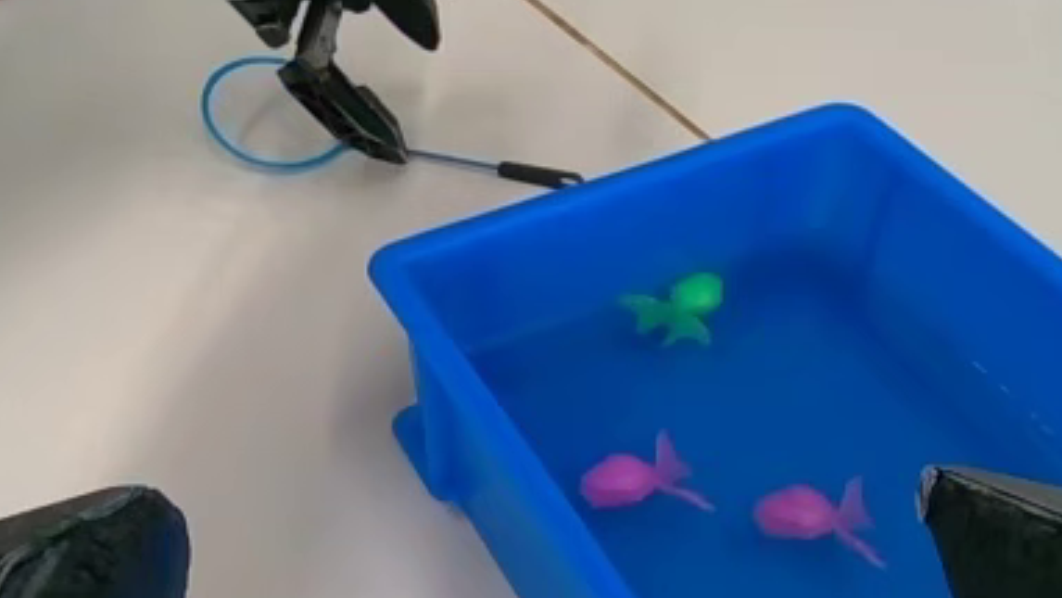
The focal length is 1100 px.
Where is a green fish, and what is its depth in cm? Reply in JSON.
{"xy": [699, 296], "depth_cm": 40.2}
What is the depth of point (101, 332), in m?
0.446
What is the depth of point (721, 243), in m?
0.399
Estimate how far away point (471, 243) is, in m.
0.355
